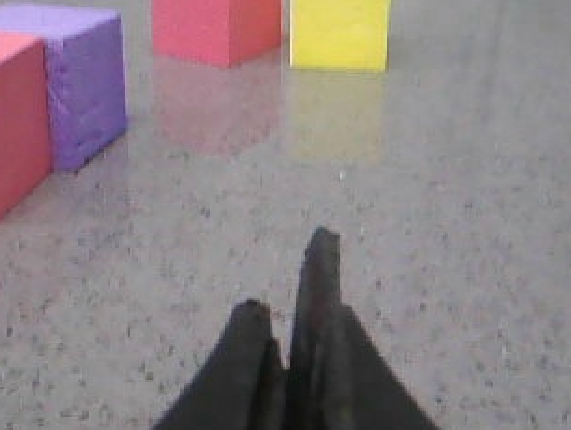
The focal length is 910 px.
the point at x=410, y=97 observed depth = 513 millimetres.
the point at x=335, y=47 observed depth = 553 millimetres.
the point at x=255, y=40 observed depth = 576 millimetres.
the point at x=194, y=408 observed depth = 88 millimetres.
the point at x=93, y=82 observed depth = 418 millimetres.
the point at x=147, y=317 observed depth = 306 millimetres.
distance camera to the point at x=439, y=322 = 304 millimetres.
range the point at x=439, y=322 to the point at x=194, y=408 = 224 millimetres.
